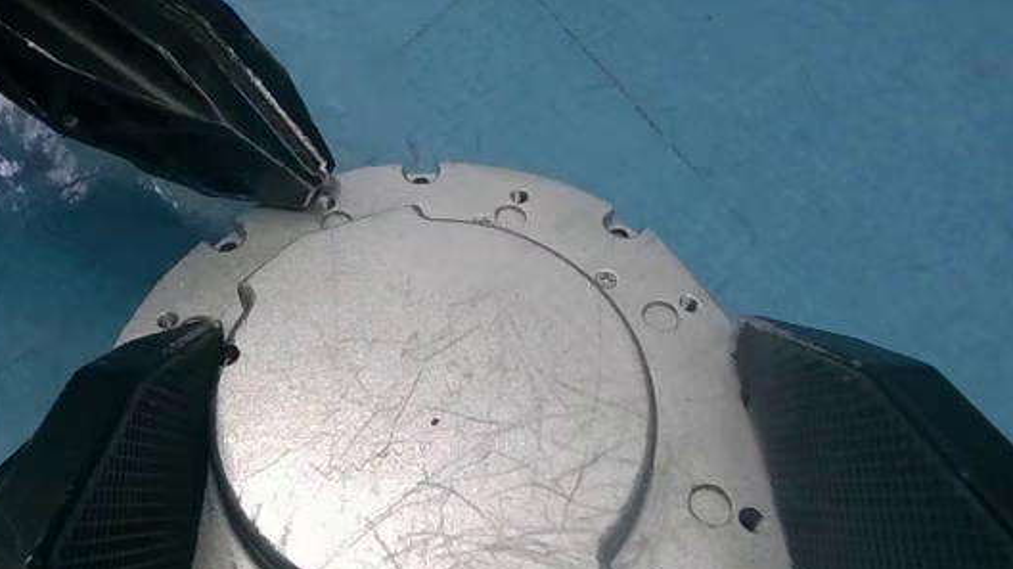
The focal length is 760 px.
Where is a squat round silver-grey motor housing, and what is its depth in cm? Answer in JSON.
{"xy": [493, 499], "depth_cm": 8.5}
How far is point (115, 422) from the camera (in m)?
0.07
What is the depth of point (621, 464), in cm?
8.8
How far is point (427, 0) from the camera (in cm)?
21.2
